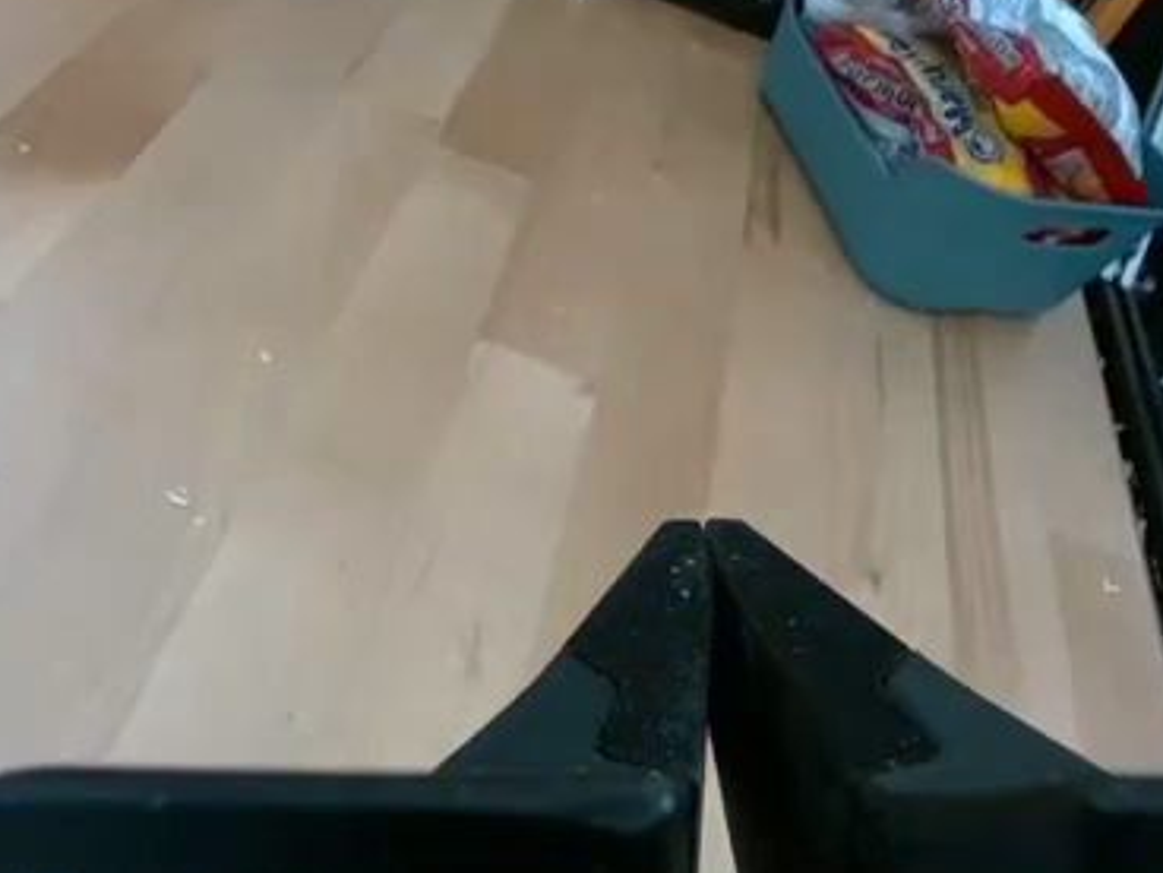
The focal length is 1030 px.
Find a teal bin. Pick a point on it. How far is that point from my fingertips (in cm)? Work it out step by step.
Where the fingertips would meet: at (695, 560), depth ≈ 11.0 cm
Teal bin: at (952, 245), depth ≈ 43.9 cm
Forward = object depth - fingertip depth = 43.9 - 11.0 = 32.9 cm
Right of the fingertips ≈ 14.1 cm
Down from the fingertips ≈ -7.7 cm
Distance = √(forward² + right² + down²) = √(32.9² + 14.1² + (-7.7)²) = 36.6 cm
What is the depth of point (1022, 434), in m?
0.436
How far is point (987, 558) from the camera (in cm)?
38.1
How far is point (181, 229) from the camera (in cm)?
36.0
